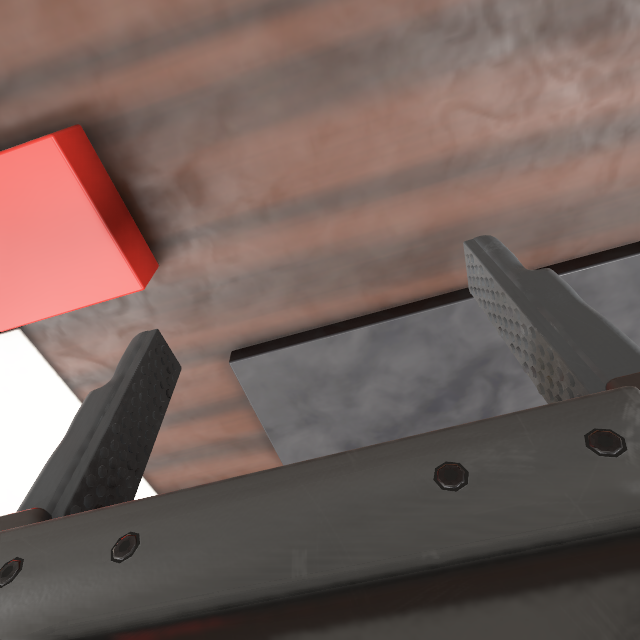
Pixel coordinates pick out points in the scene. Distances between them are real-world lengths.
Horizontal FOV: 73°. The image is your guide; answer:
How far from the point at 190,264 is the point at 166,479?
0.275 metres

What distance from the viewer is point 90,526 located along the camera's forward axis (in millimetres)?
71

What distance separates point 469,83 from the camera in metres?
0.281

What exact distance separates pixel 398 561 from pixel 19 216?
1.042 ft

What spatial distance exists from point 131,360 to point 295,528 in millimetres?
101

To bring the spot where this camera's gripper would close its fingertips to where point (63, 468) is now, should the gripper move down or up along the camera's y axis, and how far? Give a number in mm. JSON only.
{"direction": "down", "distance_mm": 40}

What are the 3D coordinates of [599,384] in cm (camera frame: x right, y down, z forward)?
(5.3, 1.2, 8.1)

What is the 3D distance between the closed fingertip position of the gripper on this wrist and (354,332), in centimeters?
21.1

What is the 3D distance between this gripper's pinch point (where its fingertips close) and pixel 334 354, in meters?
0.223

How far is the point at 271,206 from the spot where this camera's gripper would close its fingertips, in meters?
0.187

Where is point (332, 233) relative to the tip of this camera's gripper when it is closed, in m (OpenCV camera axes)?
(0.013, -0.063, 0.179)

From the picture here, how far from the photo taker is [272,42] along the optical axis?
264mm

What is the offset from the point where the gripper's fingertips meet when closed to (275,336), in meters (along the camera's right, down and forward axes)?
(-0.037, 0.019, 0.229)

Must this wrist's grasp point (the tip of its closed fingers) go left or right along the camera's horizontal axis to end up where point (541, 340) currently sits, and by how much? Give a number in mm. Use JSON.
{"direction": "right", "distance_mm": 53}

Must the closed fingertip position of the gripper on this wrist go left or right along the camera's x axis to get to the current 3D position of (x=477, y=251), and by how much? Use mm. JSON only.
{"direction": "right", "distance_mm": 52}

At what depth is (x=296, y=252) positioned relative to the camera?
340 mm

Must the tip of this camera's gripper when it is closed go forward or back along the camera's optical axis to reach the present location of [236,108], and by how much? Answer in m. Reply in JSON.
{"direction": "forward", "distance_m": 0.129}

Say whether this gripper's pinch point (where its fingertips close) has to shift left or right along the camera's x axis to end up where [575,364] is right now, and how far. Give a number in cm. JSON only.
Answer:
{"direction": "right", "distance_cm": 5.5}

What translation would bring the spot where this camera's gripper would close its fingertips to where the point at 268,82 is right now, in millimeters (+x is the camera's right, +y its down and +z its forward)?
(-30, -149, 121)

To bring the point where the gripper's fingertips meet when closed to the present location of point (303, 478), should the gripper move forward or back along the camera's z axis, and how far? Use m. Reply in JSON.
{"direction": "back", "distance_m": 0.088}
